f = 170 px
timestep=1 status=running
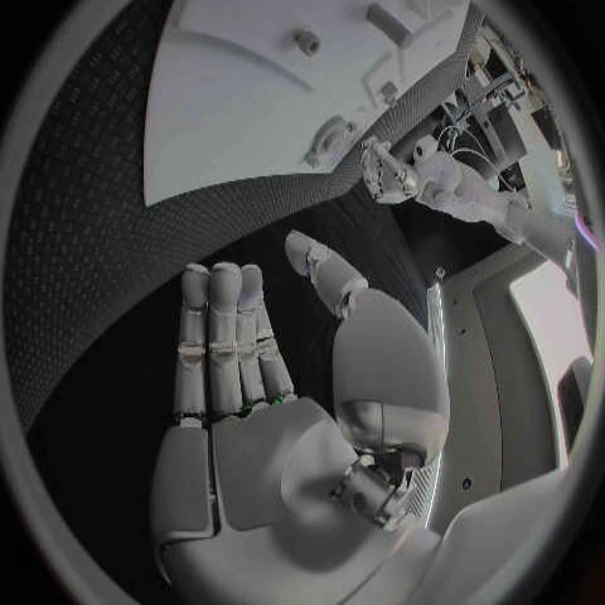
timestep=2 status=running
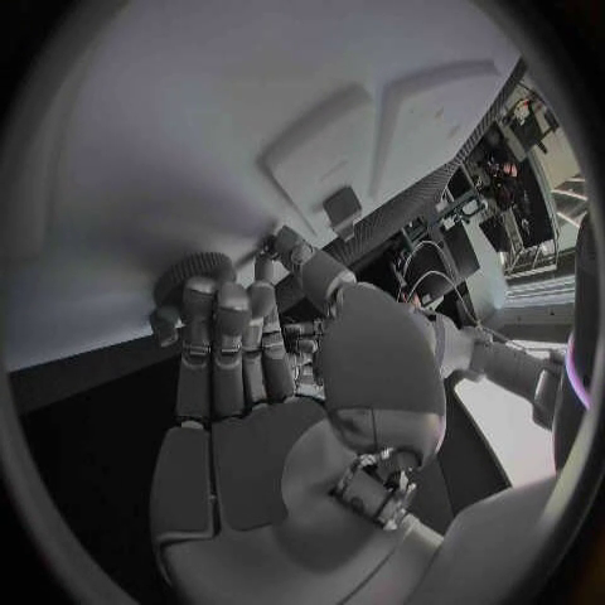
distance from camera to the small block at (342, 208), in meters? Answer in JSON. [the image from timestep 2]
{"estimate_m": 0.10}
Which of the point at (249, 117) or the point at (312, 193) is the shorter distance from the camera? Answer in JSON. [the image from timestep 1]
{"estimate": "point at (249, 117)"}
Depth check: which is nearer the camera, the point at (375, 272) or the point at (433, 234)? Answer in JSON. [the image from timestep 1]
{"estimate": "point at (375, 272)"}
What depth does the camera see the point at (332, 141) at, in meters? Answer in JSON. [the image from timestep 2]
{"estimate_m": 0.06}
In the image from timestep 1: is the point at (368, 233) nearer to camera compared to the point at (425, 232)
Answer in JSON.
{"estimate": true}
